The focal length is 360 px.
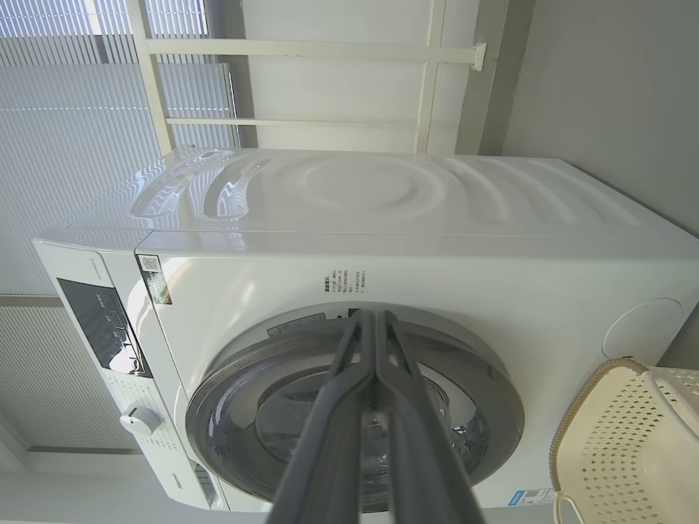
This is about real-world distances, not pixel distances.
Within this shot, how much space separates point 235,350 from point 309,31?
0.858 metres

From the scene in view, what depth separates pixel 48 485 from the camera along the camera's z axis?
1.523 meters

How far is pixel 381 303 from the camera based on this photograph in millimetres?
404

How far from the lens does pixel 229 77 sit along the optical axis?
3.128ft

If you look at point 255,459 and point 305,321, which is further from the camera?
point 255,459

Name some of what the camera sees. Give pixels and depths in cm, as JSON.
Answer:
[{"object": "door", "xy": [218, 407], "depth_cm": 43.9}]

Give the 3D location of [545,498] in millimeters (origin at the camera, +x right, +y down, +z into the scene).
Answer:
(368, 444, 640)

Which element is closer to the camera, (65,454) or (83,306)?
(83,306)

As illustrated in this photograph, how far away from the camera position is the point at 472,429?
48.0cm

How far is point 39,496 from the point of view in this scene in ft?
4.871

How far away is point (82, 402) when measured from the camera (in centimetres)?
154.5

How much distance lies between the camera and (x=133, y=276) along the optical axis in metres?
0.395

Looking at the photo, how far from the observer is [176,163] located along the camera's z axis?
1.968 ft

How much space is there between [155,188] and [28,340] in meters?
1.365

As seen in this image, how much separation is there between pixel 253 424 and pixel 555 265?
444 millimetres

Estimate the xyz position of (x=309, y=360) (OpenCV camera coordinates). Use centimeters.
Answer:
(-4.5, 11.0, 40.0)

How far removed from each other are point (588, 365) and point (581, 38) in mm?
629

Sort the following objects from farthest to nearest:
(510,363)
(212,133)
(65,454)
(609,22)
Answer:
(65,454) > (212,133) > (609,22) > (510,363)
